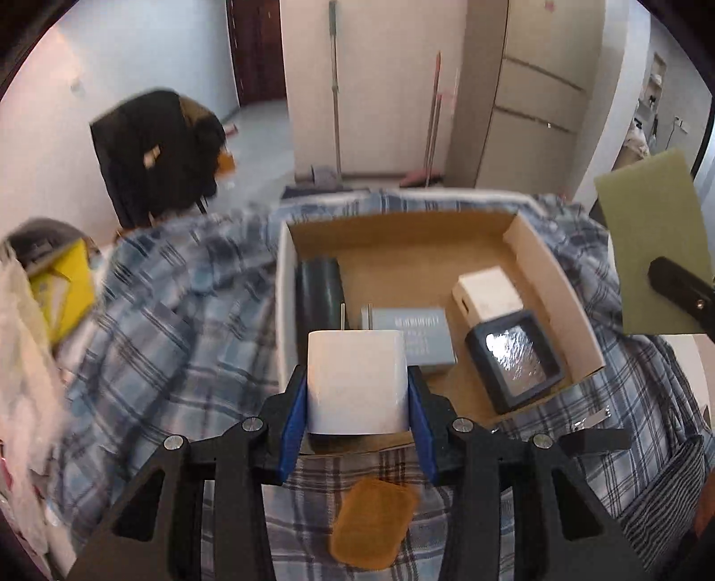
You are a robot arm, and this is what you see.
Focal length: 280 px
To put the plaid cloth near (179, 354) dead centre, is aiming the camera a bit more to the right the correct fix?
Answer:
no
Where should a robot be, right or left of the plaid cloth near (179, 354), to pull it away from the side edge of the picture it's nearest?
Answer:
right
